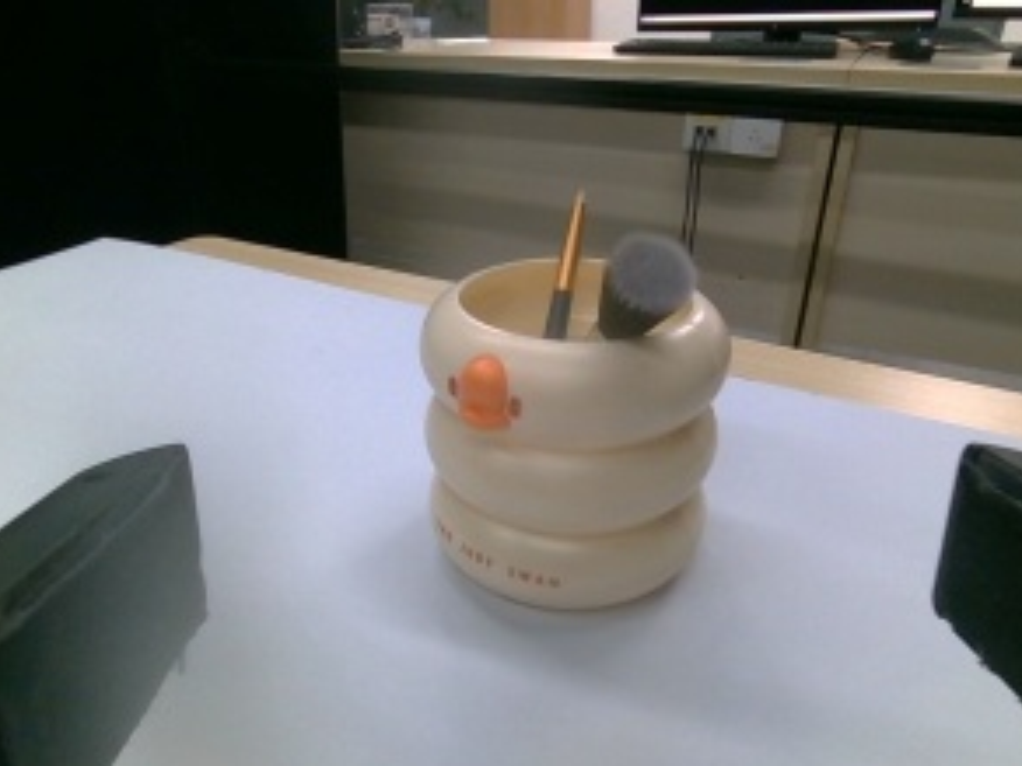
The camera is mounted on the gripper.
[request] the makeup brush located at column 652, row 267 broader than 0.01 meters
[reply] yes
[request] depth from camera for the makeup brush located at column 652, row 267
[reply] The depth of the makeup brush located at column 652, row 267 is 20.2 centimeters.
